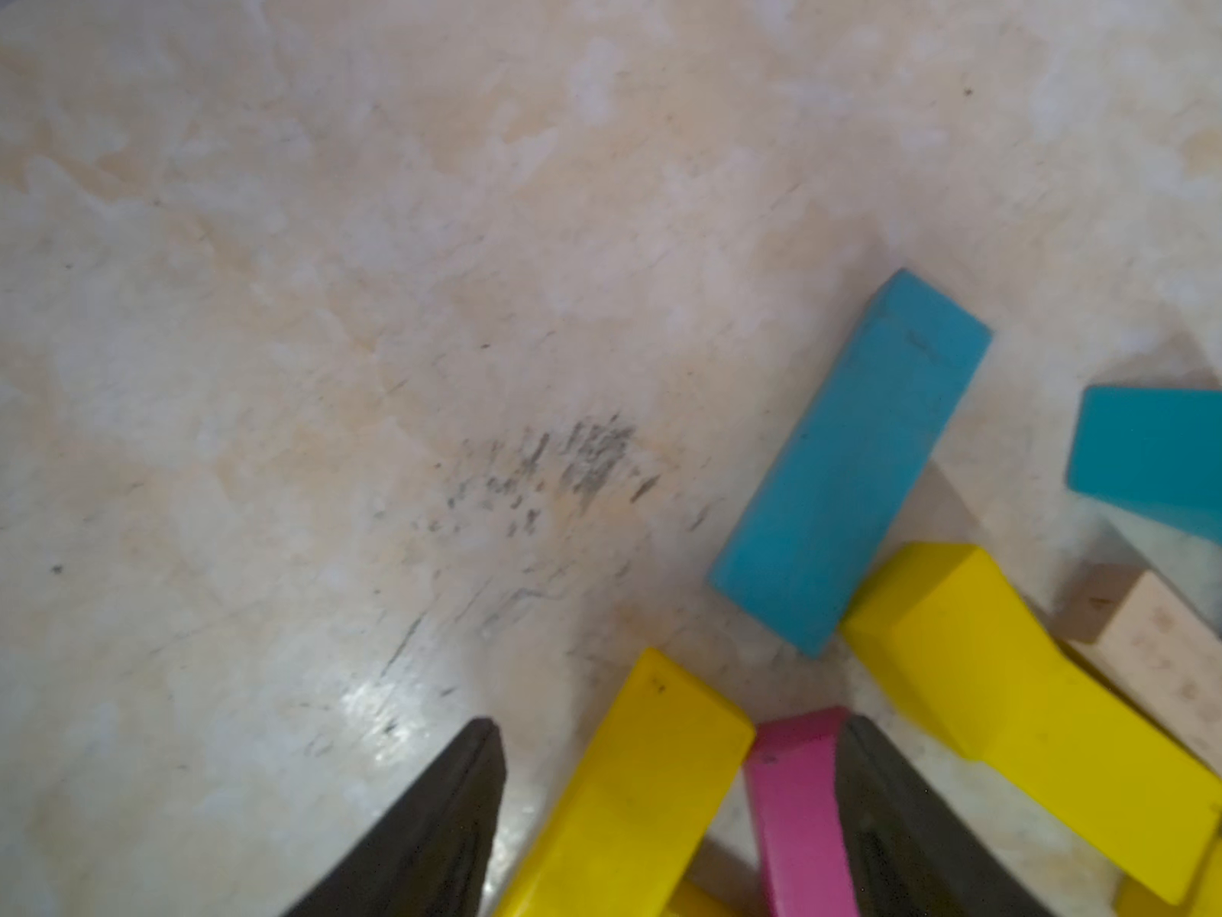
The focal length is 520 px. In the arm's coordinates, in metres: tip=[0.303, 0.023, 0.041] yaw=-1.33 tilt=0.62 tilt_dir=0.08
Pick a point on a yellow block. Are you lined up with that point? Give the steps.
Yellow block: pixel (621, 793)
Spot straight below the gripper: (655, 710)
Error right in the picture ≈ -0.008 m
Error up in the picture ≈ -0.016 m
Picture right, in the arm's axes = (cos(yaw), sin(yaw)) = (cos(-1.33), sin(-1.33)) = (0.238, -0.971)
Picture up, in the arm's axes = (-sin(yaw), cos(yaw)) = (0.971, 0.238)
Move = error right * picture right + error up * picture up = -0.008 * (0.238, -0.971) + (-0.016) * (0.971, 0.238) = (-0.017, 0.004) m
Goal = tip + move = (0.303, 0.023) + (-0.017, 0.004) = (0.286, 0.027) m
Distance to move = sqrt((-0.017)^2 + 0.004^2) = 0.017 m
Lined up (within 0.02 m)? 0.017 < 0.02, so yes
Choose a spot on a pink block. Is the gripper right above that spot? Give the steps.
Pink block: pixel (793, 793)
Spot straight below the gripper: (655, 710)
Error right in the picture ≈ 0.030 m
Error up in the picture ≈ -0.018 m
Picture right, in the arm's axes = (cos(yaw), sin(yaw)) = (cos(-1.33), sin(-1.33)) = (0.238, -0.971)
Picture up, in the arm's axes = (-sin(yaw), cos(yaw)) = (0.971, 0.238)
Move = error right * picture right + error up * picture up = 0.030 * (0.238, -0.971) + (-0.018) * (0.971, 0.238) = (-0.010, -0.033) m
Goal = tip + move = (0.303, 0.023) + (-0.010, -0.033) = (0.293, -0.010) m
Distance to move = sqrt((-0.010)^2 + (-0.033)^2) = 0.034 m
Lined up (within 0.02 m)? 0.034 >= 0.02, so no
